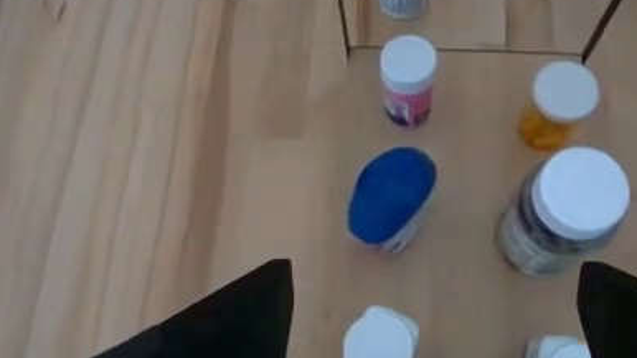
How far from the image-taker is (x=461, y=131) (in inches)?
16.86

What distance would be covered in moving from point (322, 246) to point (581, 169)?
0.234 m

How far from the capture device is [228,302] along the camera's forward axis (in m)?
0.085

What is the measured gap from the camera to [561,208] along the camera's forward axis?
0.277 meters

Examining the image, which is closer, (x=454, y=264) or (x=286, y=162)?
(x=454, y=264)

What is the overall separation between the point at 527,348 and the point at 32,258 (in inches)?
16.38

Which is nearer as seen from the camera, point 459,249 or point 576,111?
point 576,111

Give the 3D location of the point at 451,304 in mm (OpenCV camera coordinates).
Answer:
(98, 92, 381)

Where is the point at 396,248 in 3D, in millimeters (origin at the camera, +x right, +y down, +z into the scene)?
(56, 49, 374)

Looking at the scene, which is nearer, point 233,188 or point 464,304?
point 464,304

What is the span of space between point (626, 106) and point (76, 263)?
1.661 feet

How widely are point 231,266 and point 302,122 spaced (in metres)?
0.143

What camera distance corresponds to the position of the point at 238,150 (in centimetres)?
50.0

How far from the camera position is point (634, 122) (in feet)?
1.476

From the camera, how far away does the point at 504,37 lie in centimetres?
50.0

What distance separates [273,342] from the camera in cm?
9.2

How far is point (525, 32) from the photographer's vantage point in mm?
499

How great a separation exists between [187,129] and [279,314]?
1.446 feet

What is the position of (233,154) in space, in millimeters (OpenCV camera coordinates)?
(-74, -22, 500)

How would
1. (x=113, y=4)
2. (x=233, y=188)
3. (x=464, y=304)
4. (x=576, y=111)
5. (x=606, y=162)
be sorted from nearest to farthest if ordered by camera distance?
(x=606, y=162), (x=576, y=111), (x=464, y=304), (x=233, y=188), (x=113, y=4)

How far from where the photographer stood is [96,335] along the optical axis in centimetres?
46.1

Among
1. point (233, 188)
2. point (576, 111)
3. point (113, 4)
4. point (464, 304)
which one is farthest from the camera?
point (113, 4)

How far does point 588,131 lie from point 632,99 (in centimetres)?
5.5
